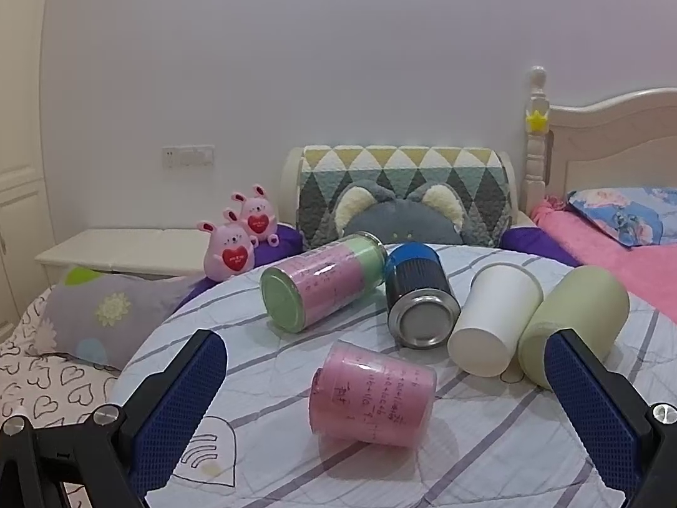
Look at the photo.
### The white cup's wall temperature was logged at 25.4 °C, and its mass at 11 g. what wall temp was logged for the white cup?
25.4 °C

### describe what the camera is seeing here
A gripper's two dark jaws frame a striped quilted surface with several cups and cylindrical containers lying on it, in a bedroom with plush toys, pillows and a pink-covered bed behind.

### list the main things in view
cups, cylindrical containers, pink bunny toys, grey plush, pillows, bed, gripper jaws

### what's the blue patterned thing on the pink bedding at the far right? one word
pillow

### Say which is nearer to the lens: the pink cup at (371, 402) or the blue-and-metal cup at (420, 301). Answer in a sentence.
The pink cup is closer.

